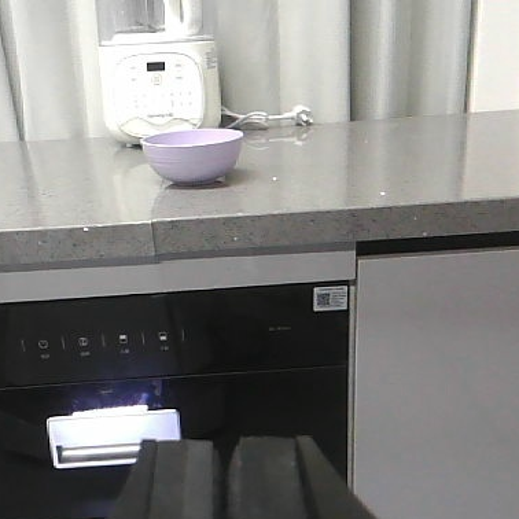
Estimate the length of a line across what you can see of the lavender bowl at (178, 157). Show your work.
Real size ≈ 11.5 cm
Edges: (147, 160), (237, 154)
Size in pixels = √((237 - 147)² + (160 - 154)²) = 90 px
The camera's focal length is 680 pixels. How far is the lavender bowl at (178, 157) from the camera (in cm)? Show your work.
Depth = focal length · real size / size in pixels = 680 · 11.5 / 90 = 86.9 cm
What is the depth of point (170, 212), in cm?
77.1
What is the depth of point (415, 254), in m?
0.774
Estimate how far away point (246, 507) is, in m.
0.093
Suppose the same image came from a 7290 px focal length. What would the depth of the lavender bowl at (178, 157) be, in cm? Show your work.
Depth = focal length · real size / size in pixels = 7290 · 11.5 / 90 = 931.5 cm
